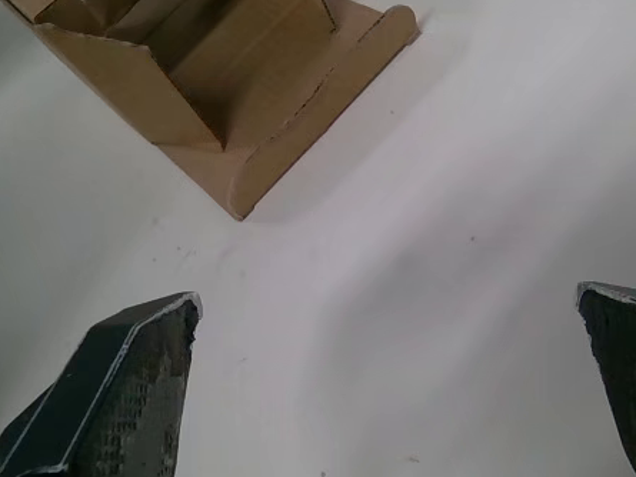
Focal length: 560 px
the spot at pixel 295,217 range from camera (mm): 186
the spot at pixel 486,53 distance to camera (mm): 185
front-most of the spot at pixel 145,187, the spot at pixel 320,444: spot at pixel 320,444
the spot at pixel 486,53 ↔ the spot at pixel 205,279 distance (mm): 119
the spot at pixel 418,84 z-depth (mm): 193
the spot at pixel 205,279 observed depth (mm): 187
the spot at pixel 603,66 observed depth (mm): 161
